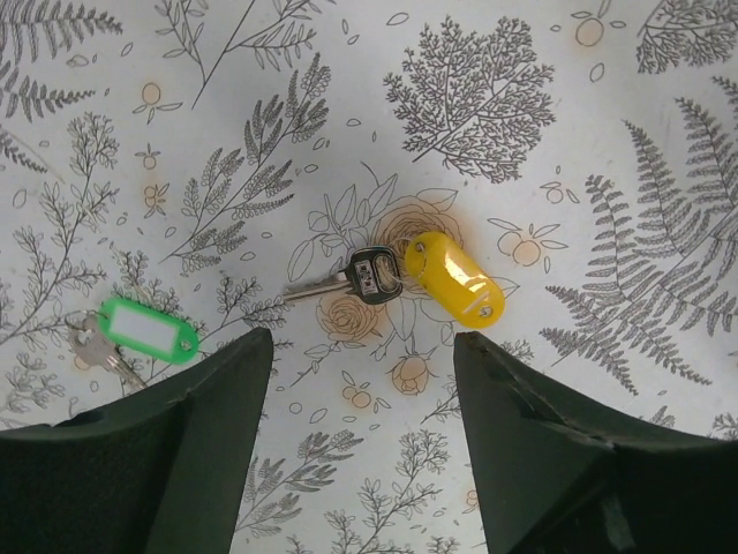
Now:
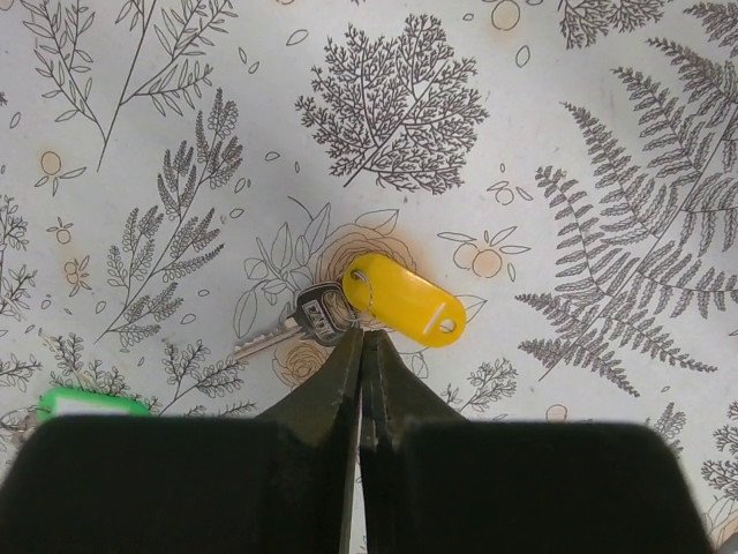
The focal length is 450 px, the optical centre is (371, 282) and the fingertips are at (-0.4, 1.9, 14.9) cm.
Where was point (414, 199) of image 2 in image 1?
[473, 183]
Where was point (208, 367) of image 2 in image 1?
[257, 303]
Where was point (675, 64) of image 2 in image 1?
[732, 103]
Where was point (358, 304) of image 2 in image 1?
[412, 273]
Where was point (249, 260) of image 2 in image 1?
[314, 212]
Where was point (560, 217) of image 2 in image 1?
[601, 223]
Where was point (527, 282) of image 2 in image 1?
[559, 275]
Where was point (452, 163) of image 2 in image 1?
[514, 157]
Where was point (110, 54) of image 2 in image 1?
[225, 4]
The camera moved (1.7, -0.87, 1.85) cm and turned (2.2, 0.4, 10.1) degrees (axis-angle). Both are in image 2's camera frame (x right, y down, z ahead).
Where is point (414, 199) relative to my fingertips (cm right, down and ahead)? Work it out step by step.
Same point in image 1: (473, 183)
Lens distortion: small
Corrected for the turn = (473, 183) rotated by (-2.2, -0.4, -10.1) degrees = (452, 185)
Disparity in x = 452 - 414 = 38 px
Pixels from centre = 452 - 371 = 81 px
Depth = (focal length * move right - pixels from centre * move ahead) / disparity = (450 * 1.7 - 81 * 1.85) / 38 = (765 - 149.85) / 38 = 615.15 / 38 = 16.2 cm
Right of the camera = (x - centre x) * depth / focal length = (414 - 371) * 16.2 / 450 = 1.5 cm
Down from the camera = (y - centre y) * depth / focal length = (199 - 282) * 16.2 / 450 = -3.0 cm
Offset = (right, down, depth) - fingertips = (1.5, -3.0, 16.2) - (-0.4, 1.9, 14.9) = (1.9, -4.9, 1.3) cm
Is that point where the fingertips would close? no
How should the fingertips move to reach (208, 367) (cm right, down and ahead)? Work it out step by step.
Same point in image 1: (257, 303)
Lens distortion: small
Corrected for the turn = (257, 303) rotated by (-2.2, -0.4, -10.1) degrees = (260, 340)
Disparity in x = 260 - 208 = 52 px
Pixels from centre = 260 - 371 = -111 px
Depth = (focal length * move right - pixels from centre * move ahead) / disparity = (450 * 1.7 - (-111) * 1.85) / 52 = (765 - (-205.35)) / 52 = 970.35 / 52 = 18.7 cm
Right of the camera = (x - centre x) * depth / focal length = (208 - 371) * 18.7 / 450 = -6.8 cm
Down from the camera = (y - centre y) * depth / focal length = (367 - 282) * 18.7 / 450 = 3.5 cm
Offset = (right, down, depth) - fingertips = (-6.8, 3.5, 18.7) - (-0.4, 1.9, 14.9) = (-6.4, 1.6, 3.8) cm
Is that point where the fingertips would close? no
